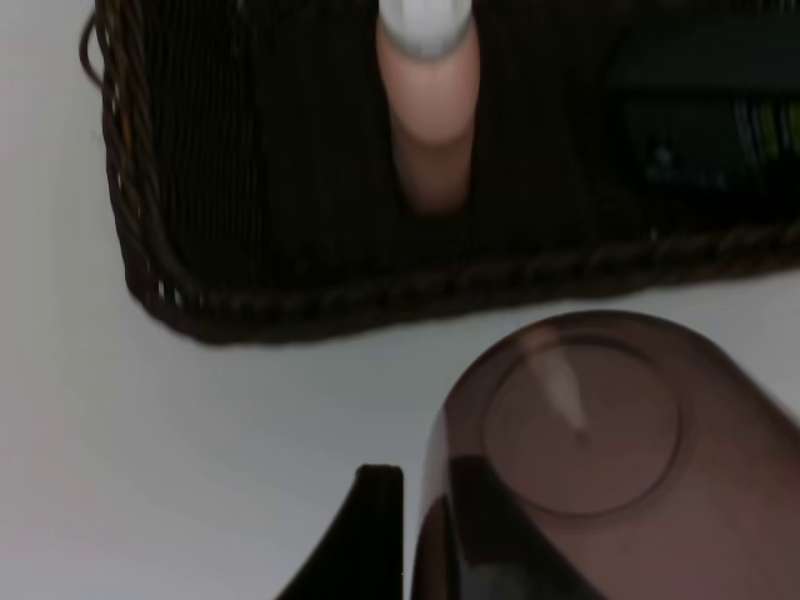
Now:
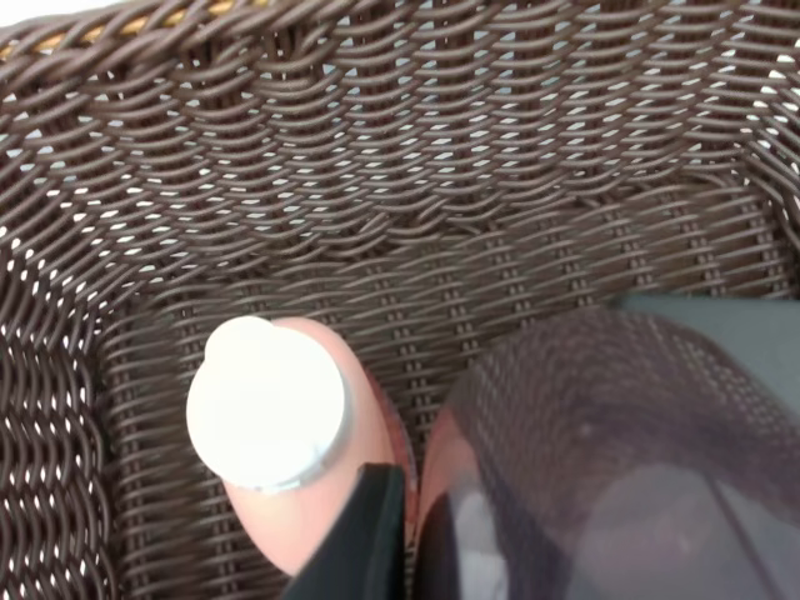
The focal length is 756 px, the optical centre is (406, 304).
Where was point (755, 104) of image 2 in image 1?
out of view
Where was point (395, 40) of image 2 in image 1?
out of view
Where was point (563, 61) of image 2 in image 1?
out of view
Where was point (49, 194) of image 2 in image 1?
out of view
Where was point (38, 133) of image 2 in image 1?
out of view
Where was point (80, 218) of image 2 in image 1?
out of view
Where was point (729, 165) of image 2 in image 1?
out of view
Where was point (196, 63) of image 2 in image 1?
out of view
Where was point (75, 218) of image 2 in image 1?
out of view
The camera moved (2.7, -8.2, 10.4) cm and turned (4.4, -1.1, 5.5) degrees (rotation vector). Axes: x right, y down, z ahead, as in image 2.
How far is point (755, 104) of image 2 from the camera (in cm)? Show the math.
In image 1: out of view, so can't triangulate
Depth by eye ≈ 24.0 cm
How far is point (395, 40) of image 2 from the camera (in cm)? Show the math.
In image 1: out of view, so can't triangulate
Depth by eye ≈ 19.5 cm
